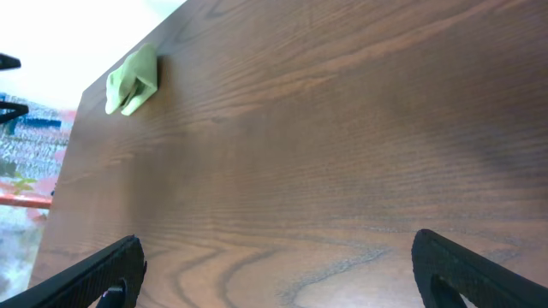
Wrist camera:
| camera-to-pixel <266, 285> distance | 28.3 centimetres. |
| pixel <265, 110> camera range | 35.3 centimetres. |
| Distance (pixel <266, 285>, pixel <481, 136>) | 23.2 centimetres. |
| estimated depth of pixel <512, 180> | 18.4 centimetres. |
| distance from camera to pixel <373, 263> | 22.5 centimetres. |
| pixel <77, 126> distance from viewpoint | 88.9 centimetres. |
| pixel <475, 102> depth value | 21.0 centimetres. |
